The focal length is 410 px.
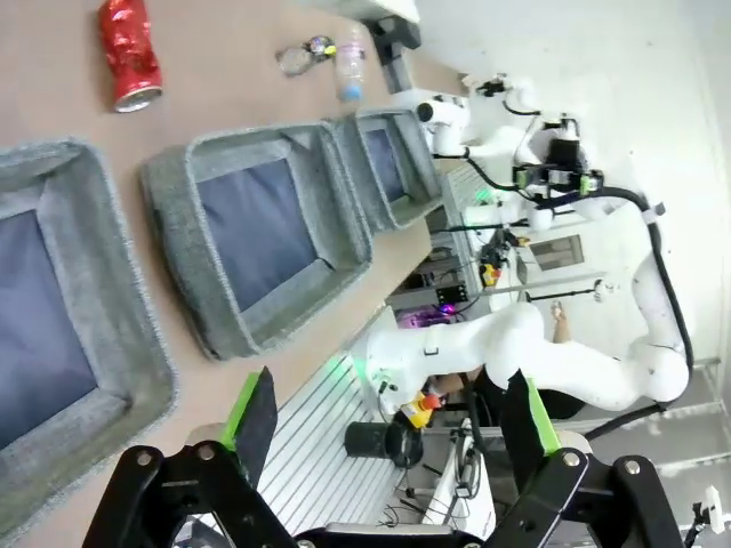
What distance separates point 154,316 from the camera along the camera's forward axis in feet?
0.91

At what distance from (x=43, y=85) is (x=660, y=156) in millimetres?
3453

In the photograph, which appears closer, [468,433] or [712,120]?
[468,433]

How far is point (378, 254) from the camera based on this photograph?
2.579 ft

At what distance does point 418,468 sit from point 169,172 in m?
1.02

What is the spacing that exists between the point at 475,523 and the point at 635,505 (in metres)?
1.38

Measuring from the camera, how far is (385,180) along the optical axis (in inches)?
33.20

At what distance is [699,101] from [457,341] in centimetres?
298.6

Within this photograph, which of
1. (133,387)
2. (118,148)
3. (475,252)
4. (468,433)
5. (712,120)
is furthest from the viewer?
(712,120)

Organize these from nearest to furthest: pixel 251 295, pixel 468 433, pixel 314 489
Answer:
pixel 251 295 → pixel 314 489 → pixel 468 433

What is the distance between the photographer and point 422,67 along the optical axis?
1.80 m

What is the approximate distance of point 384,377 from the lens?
93.0cm

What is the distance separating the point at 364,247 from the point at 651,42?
10.281 feet

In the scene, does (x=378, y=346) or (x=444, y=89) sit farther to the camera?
(x=444, y=89)

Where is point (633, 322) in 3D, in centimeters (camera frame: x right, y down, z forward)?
(219.5, 35.3, 298.1)

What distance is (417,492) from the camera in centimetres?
100.9

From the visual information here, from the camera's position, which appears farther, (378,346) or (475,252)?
(475,252)

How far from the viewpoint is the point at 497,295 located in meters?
2.02

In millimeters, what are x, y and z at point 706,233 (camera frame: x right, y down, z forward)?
(2682, -375, 2525)

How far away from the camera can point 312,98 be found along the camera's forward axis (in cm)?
65.7

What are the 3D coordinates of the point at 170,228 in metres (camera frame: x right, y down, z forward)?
(-0.189, -0.049, 0.358)

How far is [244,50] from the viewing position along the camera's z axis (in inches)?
20.42

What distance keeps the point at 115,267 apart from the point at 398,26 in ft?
10.61
